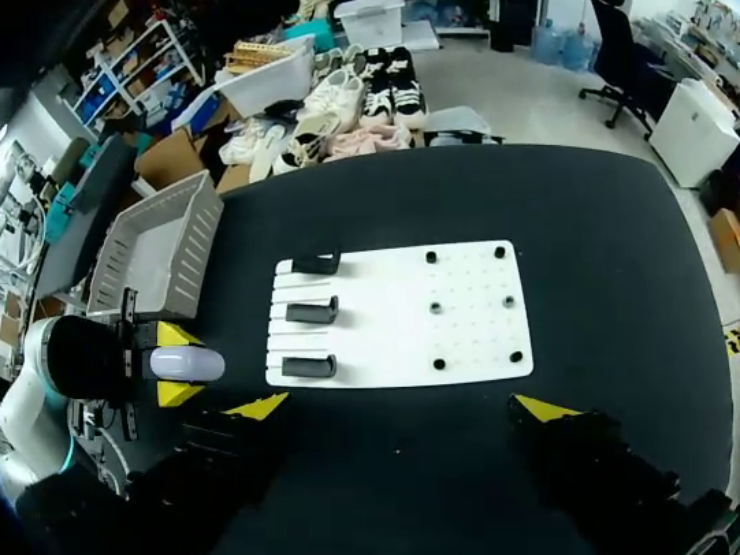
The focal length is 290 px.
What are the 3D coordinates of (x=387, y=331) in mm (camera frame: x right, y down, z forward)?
(19, 58, 305)

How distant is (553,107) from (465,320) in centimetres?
207.8

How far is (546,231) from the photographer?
0.32m

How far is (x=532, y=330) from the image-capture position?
0.27 metres

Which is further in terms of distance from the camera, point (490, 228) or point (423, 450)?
point (490, 228)

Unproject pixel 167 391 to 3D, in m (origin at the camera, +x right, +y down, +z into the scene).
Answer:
(-0.152, 0.079, 0.161)

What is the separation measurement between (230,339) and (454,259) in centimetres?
30.9

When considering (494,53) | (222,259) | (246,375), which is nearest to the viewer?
(246,375)

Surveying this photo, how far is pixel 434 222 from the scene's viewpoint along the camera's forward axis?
0.36 meters

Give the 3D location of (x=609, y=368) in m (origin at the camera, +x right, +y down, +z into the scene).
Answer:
(0.268, 0.101, 0.231)

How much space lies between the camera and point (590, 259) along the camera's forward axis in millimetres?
288

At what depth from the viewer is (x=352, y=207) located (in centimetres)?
39.5

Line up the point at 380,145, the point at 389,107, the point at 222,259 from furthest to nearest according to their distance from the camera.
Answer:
the point at 389,107
the point at 380,145
the point at 222,259

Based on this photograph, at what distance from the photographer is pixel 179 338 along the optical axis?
6.87 inches

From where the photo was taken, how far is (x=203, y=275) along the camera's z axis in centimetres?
41.4

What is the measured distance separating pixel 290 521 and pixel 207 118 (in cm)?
228.4

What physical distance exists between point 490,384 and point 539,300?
4.44 inches

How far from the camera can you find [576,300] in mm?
274

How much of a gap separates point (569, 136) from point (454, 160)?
1619mm

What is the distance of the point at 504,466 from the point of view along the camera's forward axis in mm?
224

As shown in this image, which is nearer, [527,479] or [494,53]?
[527,479]

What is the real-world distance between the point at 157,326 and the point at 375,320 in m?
0.22
